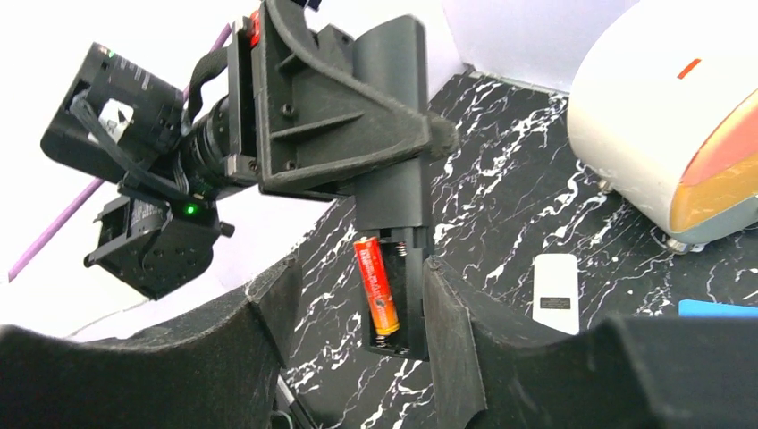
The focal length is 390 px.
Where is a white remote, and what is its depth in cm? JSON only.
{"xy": [556, 270], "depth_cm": 52.1}
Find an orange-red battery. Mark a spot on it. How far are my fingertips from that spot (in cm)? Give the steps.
Where the fingertips would meet: pixel (359, 264), depth ≈ 14.9 cm
Orange-red battery: pixel (366, 245), depth ≈ 16.7 cm
Ahead = object depth - fingertip depth = 16.7 - 14.9 = 1.8 cm
Right of the fingertips ≈ 0.2 cm
Down from the fingertips ≈ -0.6 cm
Distance = √(ahead² + right² + down²) = √(1.8² + 0.2² + (-0.6)²) = 1.9 cm
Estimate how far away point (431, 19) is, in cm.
81.2
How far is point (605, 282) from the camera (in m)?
0.500
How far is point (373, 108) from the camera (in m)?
0.167
